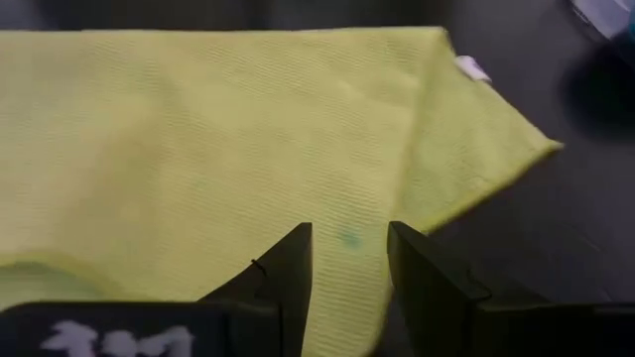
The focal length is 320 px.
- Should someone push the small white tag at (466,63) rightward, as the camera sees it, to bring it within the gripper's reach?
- no
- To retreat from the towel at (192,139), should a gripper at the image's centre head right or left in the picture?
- right
